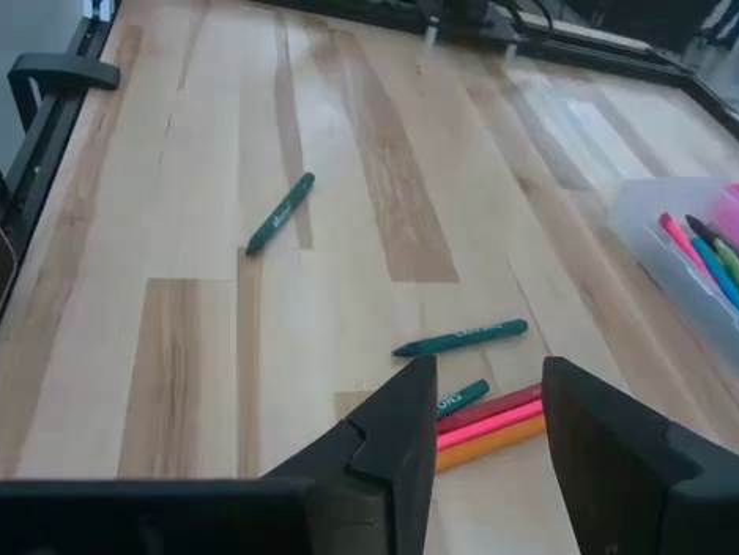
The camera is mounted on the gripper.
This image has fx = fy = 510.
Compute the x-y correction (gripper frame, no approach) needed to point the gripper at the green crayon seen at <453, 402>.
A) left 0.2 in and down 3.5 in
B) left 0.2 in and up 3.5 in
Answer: A
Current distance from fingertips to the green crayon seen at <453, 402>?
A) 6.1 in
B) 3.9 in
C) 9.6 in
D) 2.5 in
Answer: A
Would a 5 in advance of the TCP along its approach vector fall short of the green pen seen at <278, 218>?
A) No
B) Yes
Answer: B
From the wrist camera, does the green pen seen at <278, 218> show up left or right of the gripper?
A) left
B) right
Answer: A
